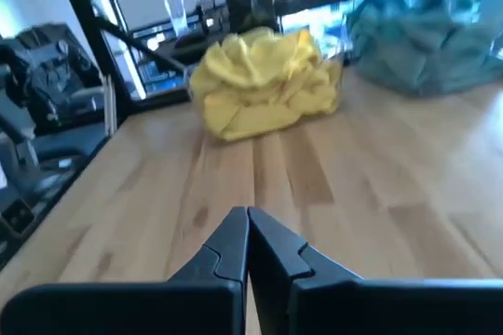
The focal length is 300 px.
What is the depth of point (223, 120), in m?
0.479
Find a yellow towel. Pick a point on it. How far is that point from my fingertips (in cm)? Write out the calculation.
Where the fingertips would meet: pixel (250, 219), depth ≈ 10.9 cm
Yellow towel: pixel (265, 80), depth ≈ 44.3 cm
Forward = object depth - fingertip depth = 44.3 - 10.9 = 33.4 cm
Right of the fingertips ≈ 5.5 cm
Down from the fingertips ≈ -14.7 cm
Straight-line distance = √(forward² + right² + down²) = √(33.4² + 5.5² + (-14.7)²) = 36.9 cm
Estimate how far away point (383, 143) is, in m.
0.394
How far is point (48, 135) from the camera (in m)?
0.836
